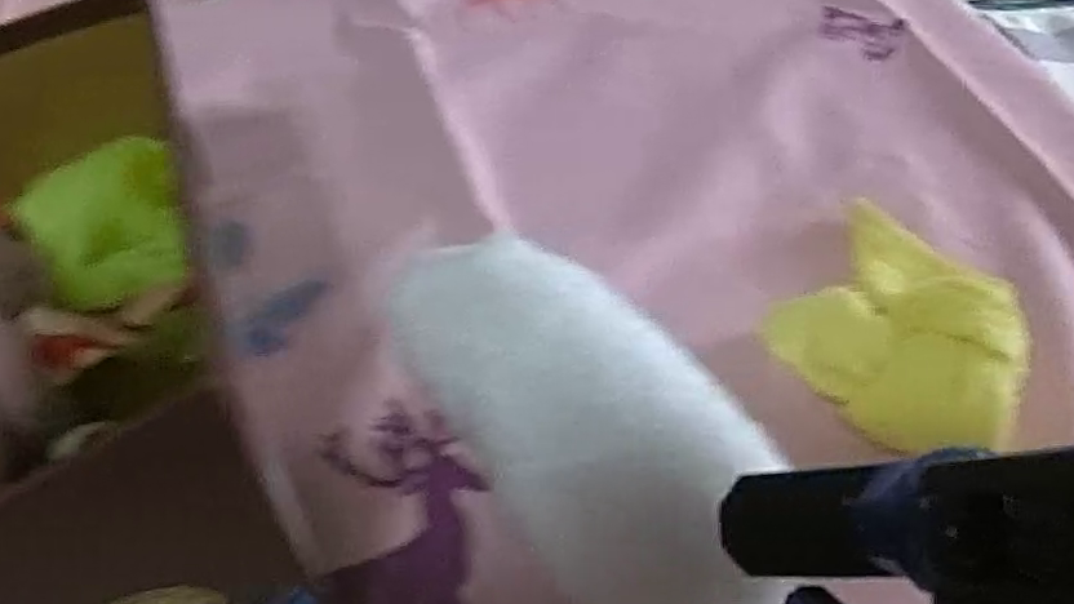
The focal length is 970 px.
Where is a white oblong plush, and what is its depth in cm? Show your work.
Location: (582, 467)
Edge pixels: (512, 534), (699, 363)
Apparent size = √((699 - 512)² + (534 - 363)²) = 253 px
Actual size ≈ 6.8 cm
Depth = focal length · actual size / apparent size = 970 · 6.8 / 253 = 26.1 cm
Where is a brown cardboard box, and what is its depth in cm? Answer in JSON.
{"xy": [194, 545], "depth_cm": 19.7}
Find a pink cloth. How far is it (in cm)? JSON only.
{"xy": [687, 116], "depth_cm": 41.6}
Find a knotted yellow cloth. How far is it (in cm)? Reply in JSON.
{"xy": [918, 337], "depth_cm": 28.9}
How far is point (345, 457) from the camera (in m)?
0.300
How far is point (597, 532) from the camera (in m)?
0.241
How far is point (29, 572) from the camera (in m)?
0.172
